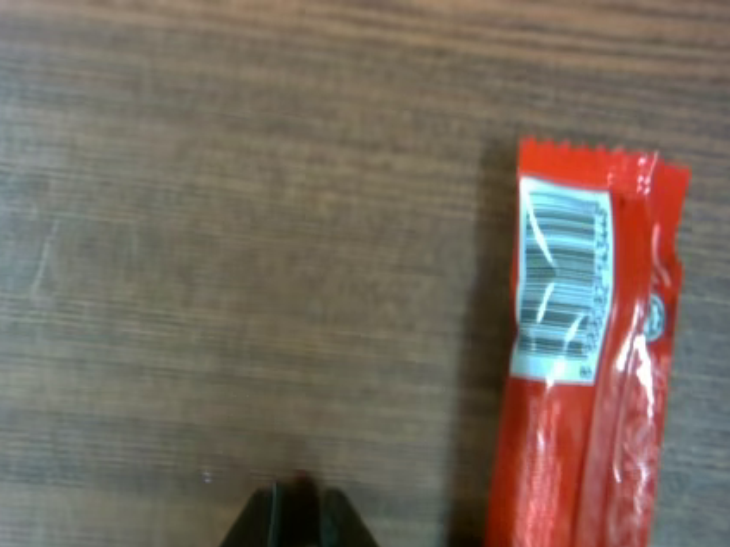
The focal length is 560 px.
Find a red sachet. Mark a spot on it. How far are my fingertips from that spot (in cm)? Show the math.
Where the fingertips would meet: at (298, 514), depth ≈ 9.5 cm
Red sachet: at (599, 206), depth ≈ 9.2 cm
Forward = object depth - fingertip depth = 9.2 - 9.5 = -0.3 cm
Right of the fingertips ≈ 5.0 cm
Down from the fingertips ≈ -5.2 cm
Distance = √(forward² + right² + down²) = √((-0.3)² + 5.0² + (-5.2)²) = 7.2 cm
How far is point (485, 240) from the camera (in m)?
0.100
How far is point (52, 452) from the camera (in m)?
0.097
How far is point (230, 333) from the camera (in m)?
0.098
